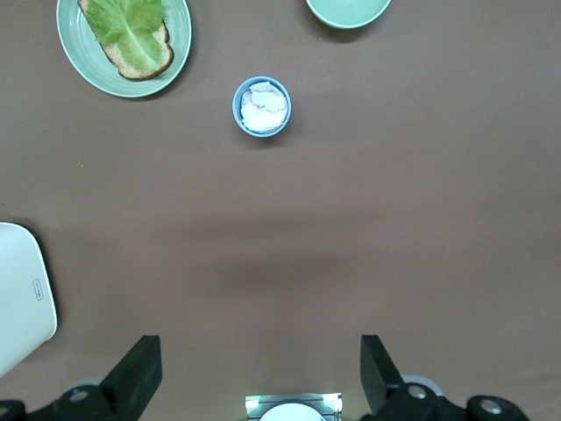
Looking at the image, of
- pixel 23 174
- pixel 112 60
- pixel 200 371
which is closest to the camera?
pixel 112 60

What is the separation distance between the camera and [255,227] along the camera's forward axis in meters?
0.601

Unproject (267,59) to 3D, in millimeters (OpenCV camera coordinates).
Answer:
(-25, -247, 539)

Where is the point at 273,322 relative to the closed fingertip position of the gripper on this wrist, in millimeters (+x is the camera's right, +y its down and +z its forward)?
(-7, 143, 479)

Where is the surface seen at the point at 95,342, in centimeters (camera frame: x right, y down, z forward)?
(-36.3, 24.8, 65.2)

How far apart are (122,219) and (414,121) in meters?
0.528

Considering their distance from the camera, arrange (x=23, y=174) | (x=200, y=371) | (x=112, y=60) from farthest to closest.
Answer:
(x=200, y=371) → (x=23, y=174) → (x=112, y=60)

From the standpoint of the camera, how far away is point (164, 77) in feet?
1.751

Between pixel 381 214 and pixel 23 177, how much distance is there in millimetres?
624

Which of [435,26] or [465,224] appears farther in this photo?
[465,224]

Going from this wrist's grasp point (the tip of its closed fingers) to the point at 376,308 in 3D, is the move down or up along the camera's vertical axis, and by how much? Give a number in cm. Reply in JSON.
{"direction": "down", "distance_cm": 11.5}

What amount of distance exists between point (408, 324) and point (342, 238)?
220mm

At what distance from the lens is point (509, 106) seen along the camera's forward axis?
0.556 m

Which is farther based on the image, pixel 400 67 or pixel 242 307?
pixel 242 307

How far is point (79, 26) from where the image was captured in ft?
1.677

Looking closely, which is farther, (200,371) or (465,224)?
(200,371)

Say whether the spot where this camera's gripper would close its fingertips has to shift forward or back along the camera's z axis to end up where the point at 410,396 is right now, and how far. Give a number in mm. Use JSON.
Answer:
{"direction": "back", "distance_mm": 62}

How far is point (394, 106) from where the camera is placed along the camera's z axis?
1.822 ft

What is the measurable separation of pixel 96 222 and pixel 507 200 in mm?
724

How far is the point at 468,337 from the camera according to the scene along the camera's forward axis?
653 mm

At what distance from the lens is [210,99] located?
1.811ft

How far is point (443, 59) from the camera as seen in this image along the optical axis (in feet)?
1.769

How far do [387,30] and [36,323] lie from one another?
756 millimetres

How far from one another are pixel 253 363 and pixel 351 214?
34.9cm

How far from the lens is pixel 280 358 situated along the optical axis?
0.661 m

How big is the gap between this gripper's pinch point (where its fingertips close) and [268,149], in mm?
441

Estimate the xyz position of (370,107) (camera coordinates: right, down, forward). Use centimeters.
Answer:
(14.3, -17.5, 55.6)
